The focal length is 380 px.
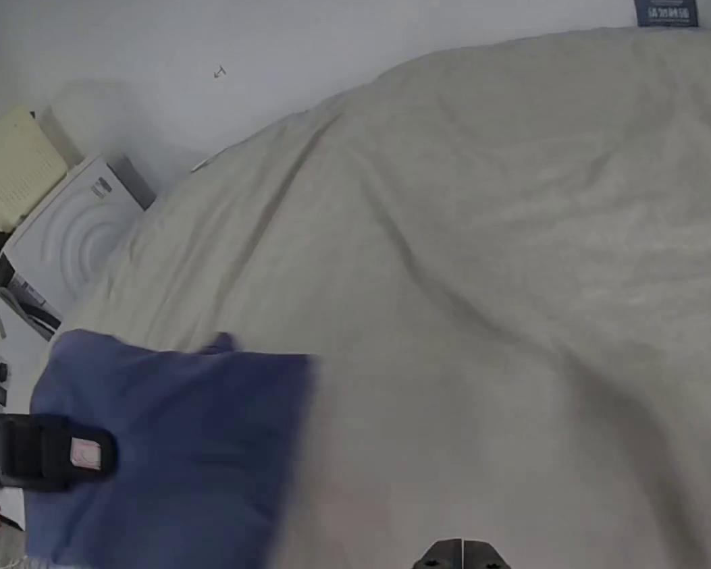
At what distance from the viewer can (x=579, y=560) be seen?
99 millimetres

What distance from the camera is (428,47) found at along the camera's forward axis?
0.946m

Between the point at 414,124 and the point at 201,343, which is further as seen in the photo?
the point at 414,124

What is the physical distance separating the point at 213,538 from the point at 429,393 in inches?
6.22

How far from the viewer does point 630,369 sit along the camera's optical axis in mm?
141

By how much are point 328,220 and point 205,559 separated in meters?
0.306

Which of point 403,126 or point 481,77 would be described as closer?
point 403,126

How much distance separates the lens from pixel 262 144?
92.4 centimetres

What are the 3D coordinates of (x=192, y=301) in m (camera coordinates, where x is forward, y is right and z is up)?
(0.423, -0.187, -0.011)

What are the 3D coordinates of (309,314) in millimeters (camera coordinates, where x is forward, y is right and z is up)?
(291, -35, -22)

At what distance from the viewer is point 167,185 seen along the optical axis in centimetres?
155.7

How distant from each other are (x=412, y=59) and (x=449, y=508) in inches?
44.01

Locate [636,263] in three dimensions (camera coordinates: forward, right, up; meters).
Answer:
(0.180, 0.157, 0.020)

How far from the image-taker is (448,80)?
63.1cm

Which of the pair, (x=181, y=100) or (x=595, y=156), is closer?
(x=595, y=156)

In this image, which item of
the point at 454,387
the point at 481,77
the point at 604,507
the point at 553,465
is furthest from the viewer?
the point at 481,77

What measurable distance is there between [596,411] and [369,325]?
150mm

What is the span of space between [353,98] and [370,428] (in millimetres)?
820

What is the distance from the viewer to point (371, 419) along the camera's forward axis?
198 millimetres

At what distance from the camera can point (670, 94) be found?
302 mm

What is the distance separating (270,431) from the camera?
0.225 m

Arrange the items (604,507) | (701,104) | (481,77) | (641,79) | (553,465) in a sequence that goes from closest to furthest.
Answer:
(604,507), (553,465), (701,104), (641,79), (481,77)

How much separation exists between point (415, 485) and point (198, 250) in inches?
18.66
